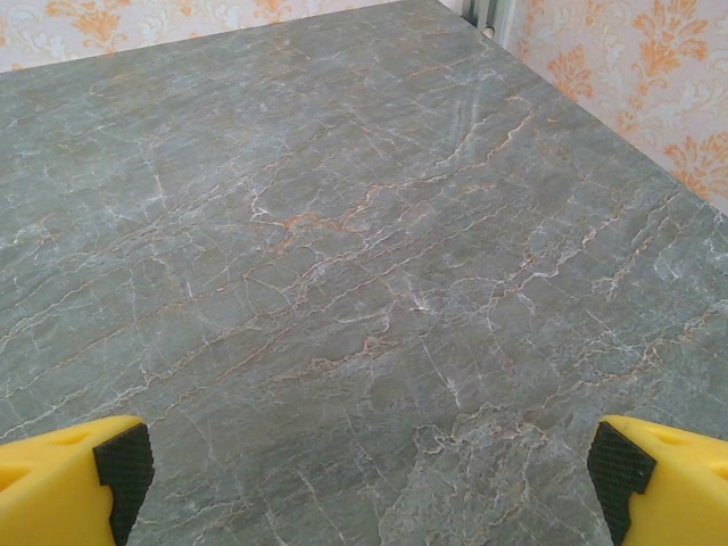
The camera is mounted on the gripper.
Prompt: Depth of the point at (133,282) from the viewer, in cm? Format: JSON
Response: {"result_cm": 20.9}

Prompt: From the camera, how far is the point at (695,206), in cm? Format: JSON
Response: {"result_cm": 23.1}

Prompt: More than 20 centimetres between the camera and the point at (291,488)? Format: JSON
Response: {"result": false}

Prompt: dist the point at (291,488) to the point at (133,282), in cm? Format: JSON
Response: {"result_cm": 12.4}

